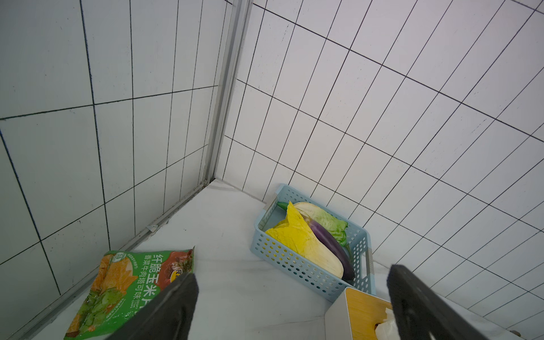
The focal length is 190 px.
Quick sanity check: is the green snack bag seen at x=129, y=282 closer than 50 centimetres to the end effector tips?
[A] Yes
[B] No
[A] Yes
